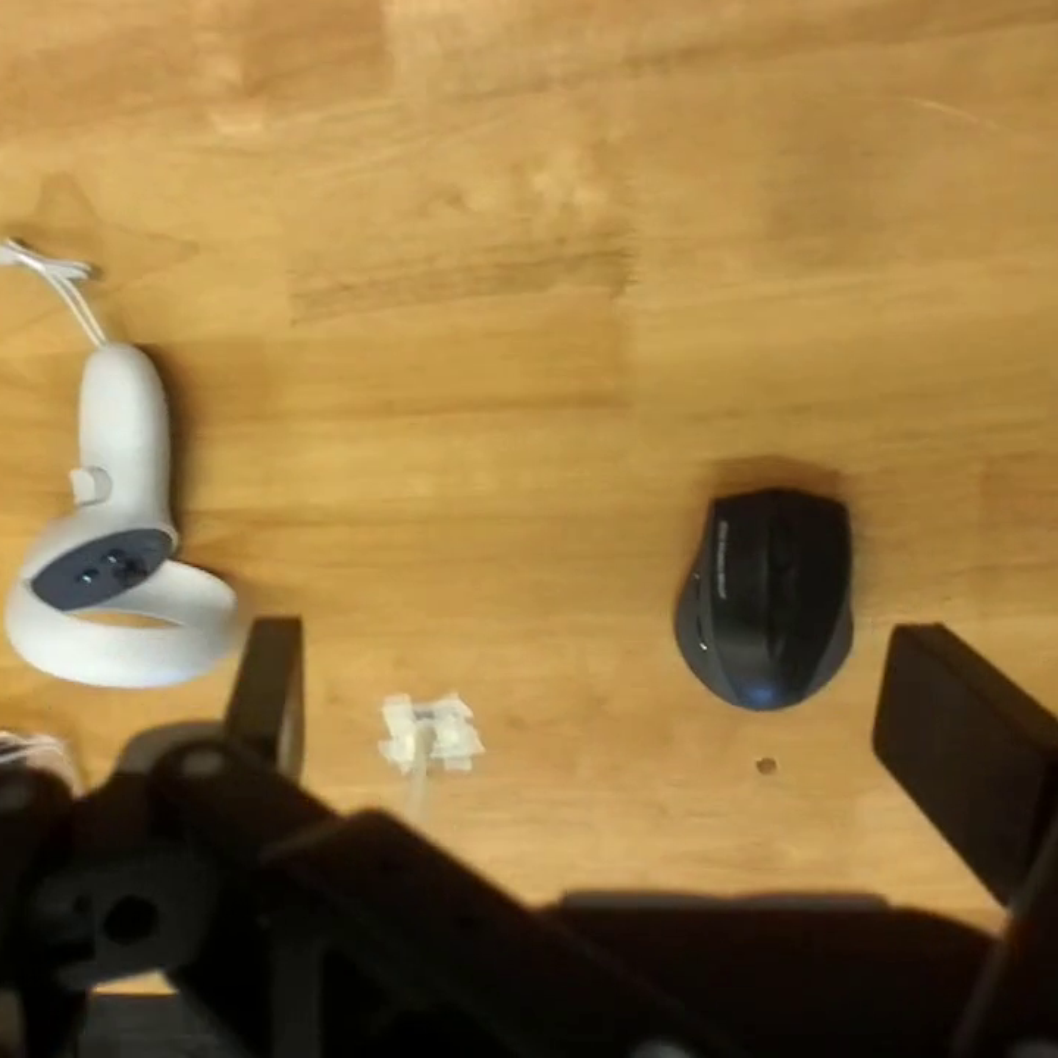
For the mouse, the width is 6.6cm.
